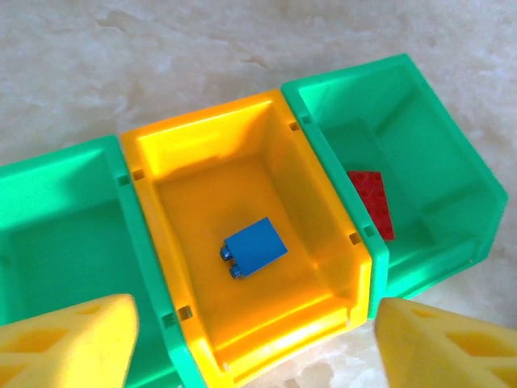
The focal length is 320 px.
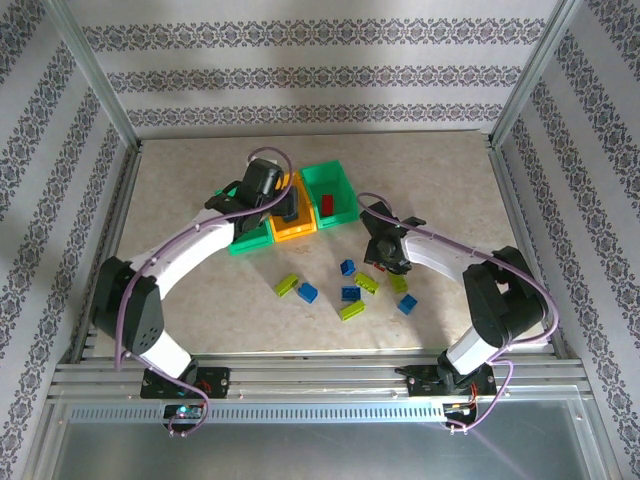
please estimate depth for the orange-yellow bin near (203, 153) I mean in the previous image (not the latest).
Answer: 26.1cm
